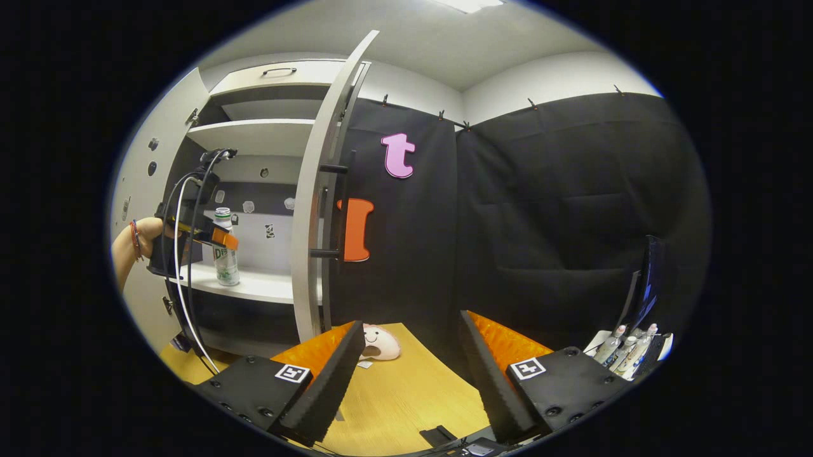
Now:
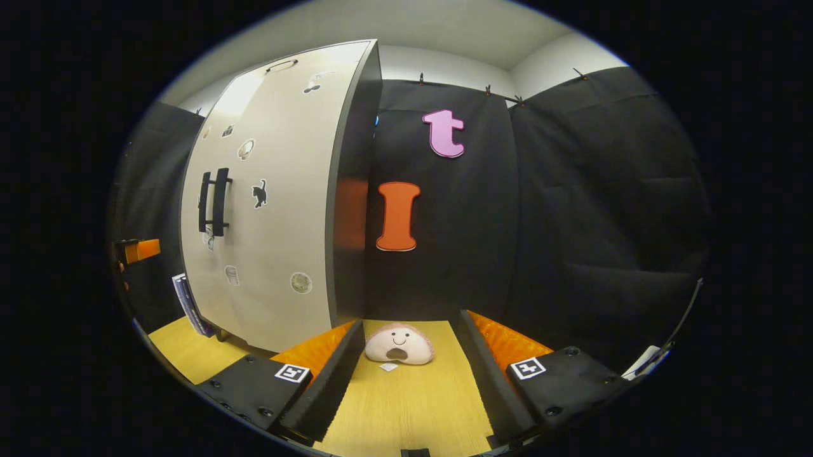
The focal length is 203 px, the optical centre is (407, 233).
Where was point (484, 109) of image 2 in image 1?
[434, 133]
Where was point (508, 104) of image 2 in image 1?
[456, 129]
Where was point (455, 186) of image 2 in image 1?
[403, 203]
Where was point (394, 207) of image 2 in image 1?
[351, 222]
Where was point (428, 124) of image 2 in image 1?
[385, 146]
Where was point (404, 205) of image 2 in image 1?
[359, 220]
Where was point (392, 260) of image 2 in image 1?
[348, 270]
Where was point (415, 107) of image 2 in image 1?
[376, 128]
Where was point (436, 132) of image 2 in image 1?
[391, 154]
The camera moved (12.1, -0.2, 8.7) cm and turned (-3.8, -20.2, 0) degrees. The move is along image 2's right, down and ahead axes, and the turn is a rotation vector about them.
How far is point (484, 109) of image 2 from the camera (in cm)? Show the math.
Match in image 1: (434, 133)
Lens distortion: too large to triangulate
Depth ≈ 90.2 cm
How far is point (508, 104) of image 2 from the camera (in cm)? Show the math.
Match in image 1: (456, 129)
Lens distortion: too large to triangulate
Depth ≈ 93.5 cm
